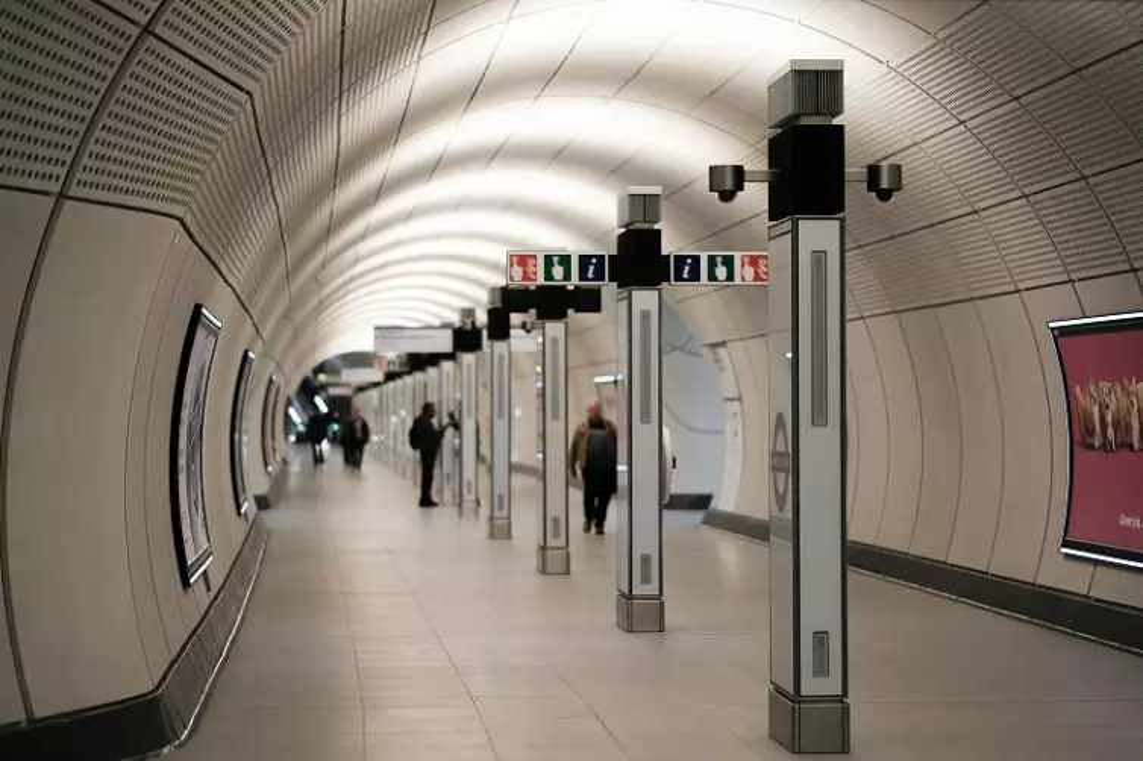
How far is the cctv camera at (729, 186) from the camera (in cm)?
825.8
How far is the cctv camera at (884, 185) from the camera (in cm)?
835.2
